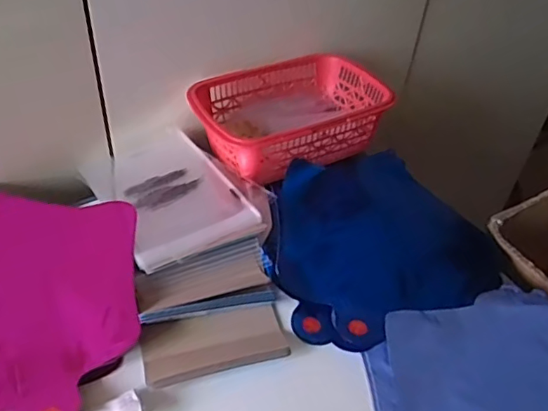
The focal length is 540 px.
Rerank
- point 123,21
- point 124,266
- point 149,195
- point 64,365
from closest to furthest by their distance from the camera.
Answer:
point 64,365 < point 124,266 < point 149,195 < point 123,21

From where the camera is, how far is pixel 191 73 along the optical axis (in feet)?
2.39

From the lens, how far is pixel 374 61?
79.7 cm

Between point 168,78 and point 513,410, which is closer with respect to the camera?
point 513,410

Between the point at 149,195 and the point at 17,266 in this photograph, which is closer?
the point at 17,266

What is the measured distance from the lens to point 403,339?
0.47 metres

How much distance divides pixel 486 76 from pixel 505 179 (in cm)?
28.3

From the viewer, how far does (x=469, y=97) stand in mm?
1179

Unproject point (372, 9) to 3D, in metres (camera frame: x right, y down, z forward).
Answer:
(0.139, -0.278, 0.751)

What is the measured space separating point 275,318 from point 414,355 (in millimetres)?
118

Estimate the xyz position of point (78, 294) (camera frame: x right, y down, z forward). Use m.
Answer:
(-0.168, 0.076, 0.470)

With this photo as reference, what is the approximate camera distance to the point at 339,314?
482mm

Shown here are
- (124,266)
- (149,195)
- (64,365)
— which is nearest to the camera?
(64,365)

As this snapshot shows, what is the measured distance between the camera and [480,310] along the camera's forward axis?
0.50 metres

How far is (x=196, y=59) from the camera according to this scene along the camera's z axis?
735 millimetres

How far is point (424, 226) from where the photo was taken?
0.58 metres

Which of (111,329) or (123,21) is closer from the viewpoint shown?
(111,329)

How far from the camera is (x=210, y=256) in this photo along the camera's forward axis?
20.40 inches

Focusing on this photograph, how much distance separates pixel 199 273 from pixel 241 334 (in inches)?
2.96

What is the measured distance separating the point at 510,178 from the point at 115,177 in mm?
971

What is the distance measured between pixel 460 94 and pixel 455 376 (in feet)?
2.83

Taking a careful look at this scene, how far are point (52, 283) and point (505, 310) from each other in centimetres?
40.6

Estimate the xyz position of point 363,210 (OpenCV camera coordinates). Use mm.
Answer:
(94, 4, 579)
